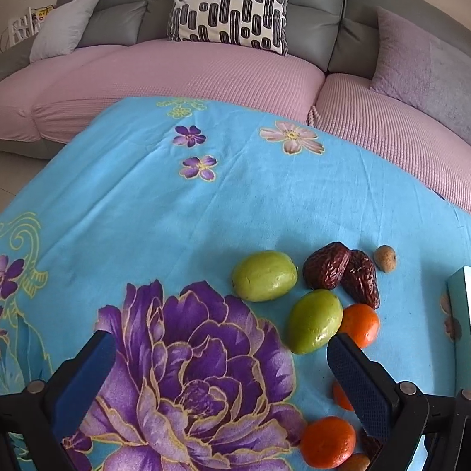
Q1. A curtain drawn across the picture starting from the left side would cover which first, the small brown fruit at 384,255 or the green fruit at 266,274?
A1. the green fruit

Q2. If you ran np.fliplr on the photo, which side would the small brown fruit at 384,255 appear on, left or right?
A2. left

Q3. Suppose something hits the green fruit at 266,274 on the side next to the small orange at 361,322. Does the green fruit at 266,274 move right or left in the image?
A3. left

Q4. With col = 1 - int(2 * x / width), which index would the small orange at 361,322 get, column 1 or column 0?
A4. column 0

